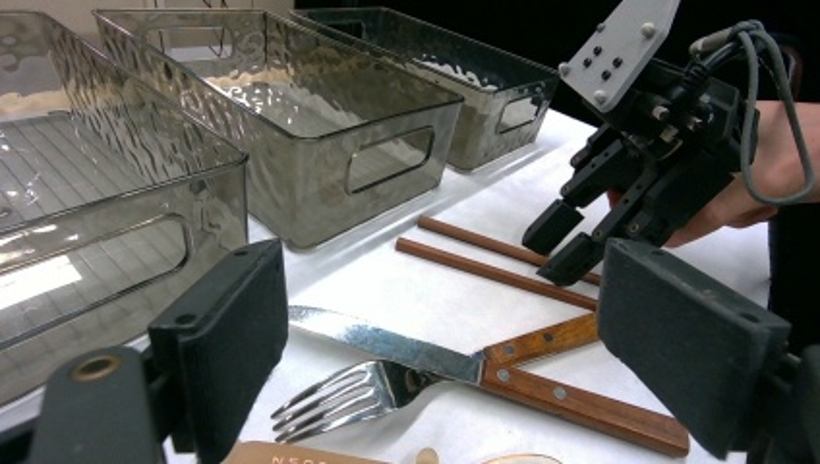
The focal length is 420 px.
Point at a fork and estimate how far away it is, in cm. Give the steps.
Position in the image: (372, 389)
Edge pixels: (273, 418), (429, 372)
Apparent span = √((429 − 273)² + (418 − 372)²) = 163 px
Physical span ≈ 6.9 cm
Depth = focal length × physical span / apparent span = 420 × 6.9 / 163 = 17.8 cm
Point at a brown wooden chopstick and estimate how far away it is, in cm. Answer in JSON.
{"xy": [486, 242], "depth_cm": 29.5}
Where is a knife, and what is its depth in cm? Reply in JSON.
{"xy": [486, 370], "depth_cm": 19.4}
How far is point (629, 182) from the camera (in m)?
0.268
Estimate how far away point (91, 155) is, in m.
0.295
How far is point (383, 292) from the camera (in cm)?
24.4
